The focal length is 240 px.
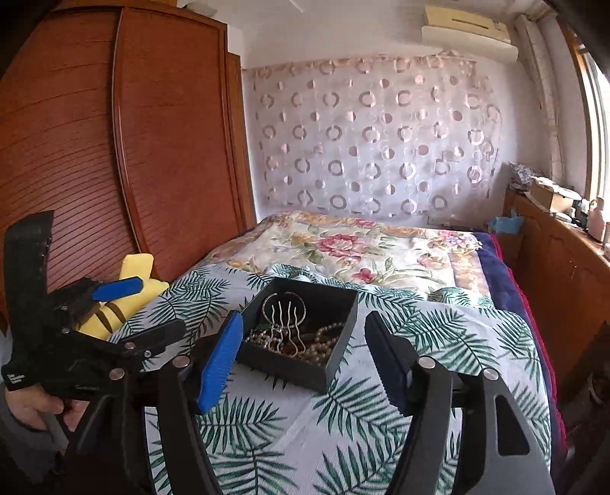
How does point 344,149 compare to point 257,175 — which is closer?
point 344,149

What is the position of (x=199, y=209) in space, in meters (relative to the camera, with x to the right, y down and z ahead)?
(-0.547, -0.249, 1.132)

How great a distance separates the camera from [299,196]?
7.441ft

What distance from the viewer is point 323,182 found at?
211.3 cm

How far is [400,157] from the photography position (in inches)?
68.80

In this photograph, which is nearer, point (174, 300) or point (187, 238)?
point (174, 300)

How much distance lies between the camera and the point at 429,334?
11.07 inches

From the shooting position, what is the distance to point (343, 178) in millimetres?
2023

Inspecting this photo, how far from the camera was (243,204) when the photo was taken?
4.828 ft

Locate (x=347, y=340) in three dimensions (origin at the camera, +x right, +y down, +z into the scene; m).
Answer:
(0.056, 0.107, 0.284)

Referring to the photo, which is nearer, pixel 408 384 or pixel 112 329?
pixel 408 384

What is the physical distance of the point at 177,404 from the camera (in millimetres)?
53

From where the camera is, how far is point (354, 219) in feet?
4.89

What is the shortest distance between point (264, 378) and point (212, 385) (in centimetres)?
21.1

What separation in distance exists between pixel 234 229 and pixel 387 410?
4.530 feet

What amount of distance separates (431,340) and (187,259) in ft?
3.69

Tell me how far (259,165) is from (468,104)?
209.2 centimetres
